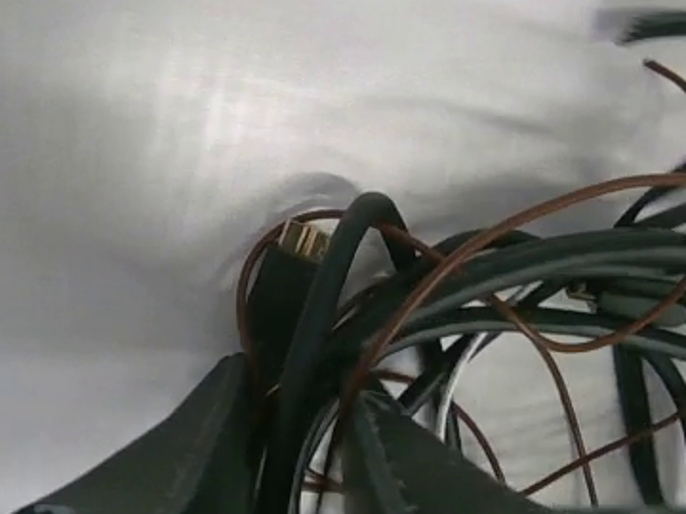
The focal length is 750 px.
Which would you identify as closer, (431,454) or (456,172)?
(431,454)

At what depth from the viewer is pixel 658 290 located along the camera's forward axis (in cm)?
15.4

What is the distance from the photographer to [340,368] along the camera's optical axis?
0.435 ft

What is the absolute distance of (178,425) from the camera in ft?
0.333

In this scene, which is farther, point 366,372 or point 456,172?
point 456,172

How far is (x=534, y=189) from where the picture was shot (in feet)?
0.563

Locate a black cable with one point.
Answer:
(303, 296)

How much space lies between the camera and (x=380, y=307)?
13.7cm

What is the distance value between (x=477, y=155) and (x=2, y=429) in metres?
0.113

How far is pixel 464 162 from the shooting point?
163 mm

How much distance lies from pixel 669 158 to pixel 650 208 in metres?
0.018

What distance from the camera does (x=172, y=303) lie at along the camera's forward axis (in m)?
0.145

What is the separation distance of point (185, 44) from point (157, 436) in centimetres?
7.3

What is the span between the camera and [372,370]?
0.128 m

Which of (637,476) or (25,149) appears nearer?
(25,149)

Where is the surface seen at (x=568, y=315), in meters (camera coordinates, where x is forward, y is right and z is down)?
(0.154, 0.045, 0.012)

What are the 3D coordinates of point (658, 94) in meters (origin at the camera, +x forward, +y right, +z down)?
(0.178, 0.072, -0.037)
